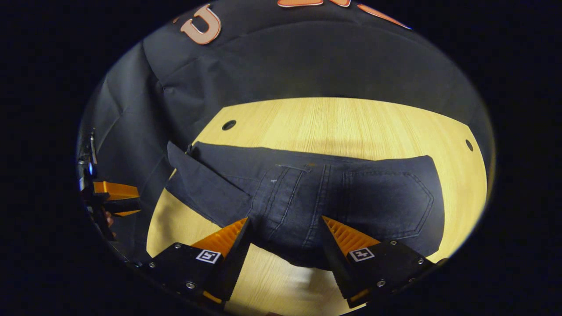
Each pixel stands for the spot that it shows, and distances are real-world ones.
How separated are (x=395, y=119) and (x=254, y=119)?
0.425 metres

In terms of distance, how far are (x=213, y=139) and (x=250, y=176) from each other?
259mm

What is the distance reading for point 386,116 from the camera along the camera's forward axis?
0.291 meters

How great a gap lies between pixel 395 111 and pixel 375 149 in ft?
0.711

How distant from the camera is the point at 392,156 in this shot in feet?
0.719

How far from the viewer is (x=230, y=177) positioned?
0.888 ft

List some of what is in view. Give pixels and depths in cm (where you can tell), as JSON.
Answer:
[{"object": "jeans", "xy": [307, 197]}, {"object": "tabletop", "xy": [351, 123], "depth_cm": 30.4}]

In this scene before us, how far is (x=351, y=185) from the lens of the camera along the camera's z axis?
0.168 meters

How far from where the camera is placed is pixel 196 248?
6.8 cm

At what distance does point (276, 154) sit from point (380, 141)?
227mm

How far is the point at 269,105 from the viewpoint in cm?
46.0

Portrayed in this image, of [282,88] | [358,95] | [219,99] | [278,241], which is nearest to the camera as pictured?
[278,241]

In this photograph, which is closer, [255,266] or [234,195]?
[255,266]

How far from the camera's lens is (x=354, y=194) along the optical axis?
0.518ft

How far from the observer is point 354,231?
10.2 centimetres

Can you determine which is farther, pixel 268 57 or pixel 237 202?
pixel 268 57

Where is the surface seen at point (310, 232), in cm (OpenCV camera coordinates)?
(3.4, 9.7, 14.7)

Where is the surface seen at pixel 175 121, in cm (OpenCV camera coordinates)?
(-73.1, -31.5, 72.6)
